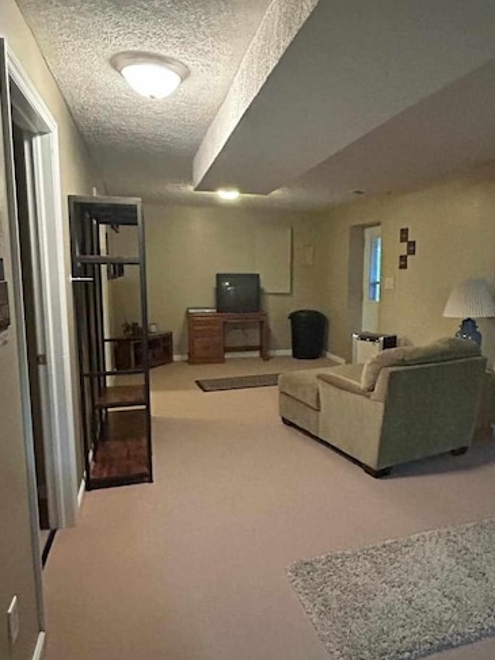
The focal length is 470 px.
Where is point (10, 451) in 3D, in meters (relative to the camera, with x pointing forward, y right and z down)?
(1.55, -0.71, 0.38)

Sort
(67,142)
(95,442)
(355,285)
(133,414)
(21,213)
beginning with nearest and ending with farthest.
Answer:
(21,213), (67,142), (95,442), (133,414), (355,285)

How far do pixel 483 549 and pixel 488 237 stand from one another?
2633 millimetres

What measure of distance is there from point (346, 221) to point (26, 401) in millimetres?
5388

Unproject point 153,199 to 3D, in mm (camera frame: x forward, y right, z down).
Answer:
(6570, -1185, -1723)

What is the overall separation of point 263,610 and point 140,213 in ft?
7.10

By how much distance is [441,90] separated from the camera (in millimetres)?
2178

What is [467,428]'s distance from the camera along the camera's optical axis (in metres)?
3.26

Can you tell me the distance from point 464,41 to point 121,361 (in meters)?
5.20

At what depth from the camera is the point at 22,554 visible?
5.33ft

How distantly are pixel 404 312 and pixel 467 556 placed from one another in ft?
11.0

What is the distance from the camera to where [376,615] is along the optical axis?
5.80ft

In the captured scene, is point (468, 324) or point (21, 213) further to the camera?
point (468, 324)

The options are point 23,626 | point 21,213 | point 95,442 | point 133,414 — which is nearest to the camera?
point 23,626

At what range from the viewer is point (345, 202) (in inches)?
247

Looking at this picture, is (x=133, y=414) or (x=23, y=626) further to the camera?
(x=133, y=414)

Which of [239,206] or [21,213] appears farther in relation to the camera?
[239,206]

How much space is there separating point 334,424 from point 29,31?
2.77 meters

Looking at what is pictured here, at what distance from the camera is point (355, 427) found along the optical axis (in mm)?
3157

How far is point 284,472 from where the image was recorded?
10.4ft

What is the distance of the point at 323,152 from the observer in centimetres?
314

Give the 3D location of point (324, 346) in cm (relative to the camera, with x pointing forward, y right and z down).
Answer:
(724, 125, 26)

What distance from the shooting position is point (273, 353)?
24.6 feet
